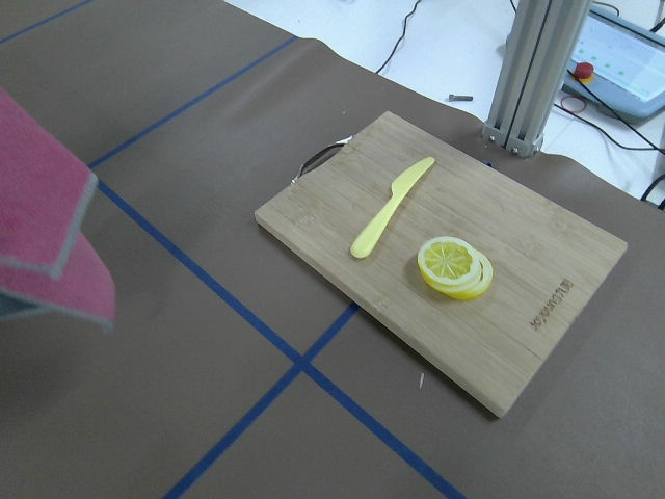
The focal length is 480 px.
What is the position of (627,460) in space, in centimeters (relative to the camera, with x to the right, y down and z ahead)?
(24.0, 17.3, 39.0)

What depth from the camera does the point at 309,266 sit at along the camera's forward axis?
51.8 centimetres

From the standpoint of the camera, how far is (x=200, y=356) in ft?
1.516

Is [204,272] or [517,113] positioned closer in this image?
[204,272]

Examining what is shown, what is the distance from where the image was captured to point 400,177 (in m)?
0.569

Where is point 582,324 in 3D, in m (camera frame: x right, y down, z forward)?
(0.239, 0.074, 0.462)

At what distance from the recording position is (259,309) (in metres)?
0.490

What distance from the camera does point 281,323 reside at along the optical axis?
47.9 centimetres

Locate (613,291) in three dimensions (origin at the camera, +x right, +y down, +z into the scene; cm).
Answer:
(28.1, 4.4, 48.3)

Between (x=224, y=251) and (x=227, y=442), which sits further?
(x=224, y=251)

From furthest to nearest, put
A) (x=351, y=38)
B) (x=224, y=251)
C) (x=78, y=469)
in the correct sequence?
(x=351, y=38)
(x=224, y=251)
(x=78, y=469)

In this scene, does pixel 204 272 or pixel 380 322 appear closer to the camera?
pixel 380 322

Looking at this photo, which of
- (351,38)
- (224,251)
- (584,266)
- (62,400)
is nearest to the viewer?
(62,400)

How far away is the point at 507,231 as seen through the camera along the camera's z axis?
0.518m

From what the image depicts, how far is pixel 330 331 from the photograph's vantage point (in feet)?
1.548

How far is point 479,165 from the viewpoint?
22.81 inches

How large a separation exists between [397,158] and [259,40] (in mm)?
367

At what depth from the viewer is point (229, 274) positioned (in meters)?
0.517

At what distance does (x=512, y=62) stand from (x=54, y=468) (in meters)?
0.596

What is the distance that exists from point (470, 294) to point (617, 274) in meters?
0.165

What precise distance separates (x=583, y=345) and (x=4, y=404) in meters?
0.541

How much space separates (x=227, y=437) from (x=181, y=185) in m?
0.320

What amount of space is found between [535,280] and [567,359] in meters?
0.081
